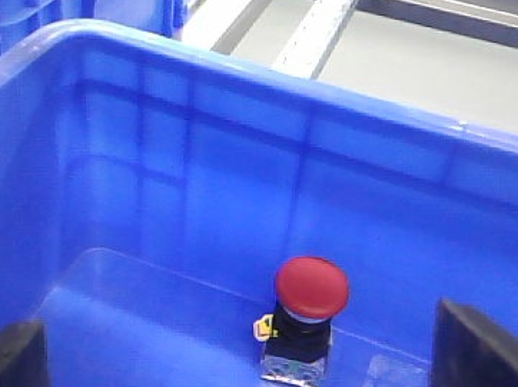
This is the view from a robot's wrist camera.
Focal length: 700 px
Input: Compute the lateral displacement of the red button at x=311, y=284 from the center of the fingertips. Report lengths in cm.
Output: Right 4.0 centimeters.
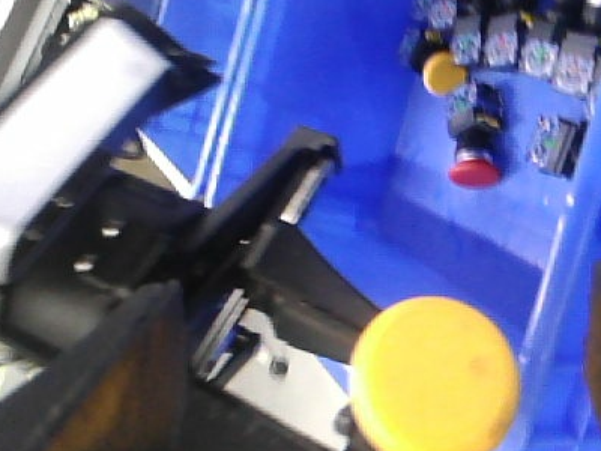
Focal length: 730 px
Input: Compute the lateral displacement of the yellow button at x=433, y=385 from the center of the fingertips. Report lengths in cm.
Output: Right 1.1 centimeters.
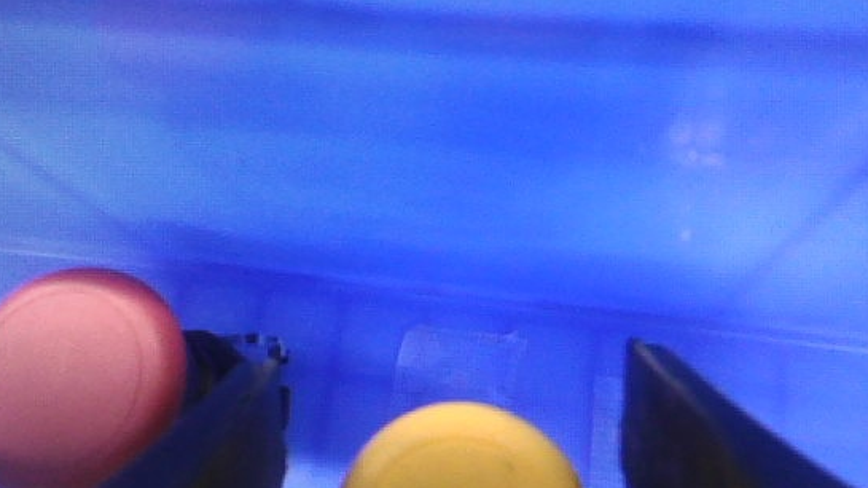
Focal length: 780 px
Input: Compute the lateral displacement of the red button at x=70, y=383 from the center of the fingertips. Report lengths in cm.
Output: Left 6.0 centimeters.
